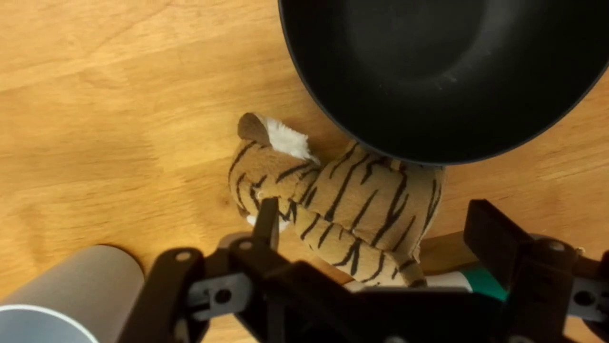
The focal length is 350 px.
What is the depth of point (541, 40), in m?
0.204
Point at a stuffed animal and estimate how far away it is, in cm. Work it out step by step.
Pixel: (358, 201)
Opposite edges: (228, 176), (426, 232)
Size in pixels = √((426 − 228)² + (232 − 176)²) = 206 px
Actual size ≈ 11.5 cm
Depth = focal length × actual size / size in pixels = 350 × 11.5 / 206 = 19.5 cm
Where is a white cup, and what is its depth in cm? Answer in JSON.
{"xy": [70, 307], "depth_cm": 19.0}
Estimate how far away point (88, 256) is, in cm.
24.2
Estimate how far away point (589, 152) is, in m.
0.259
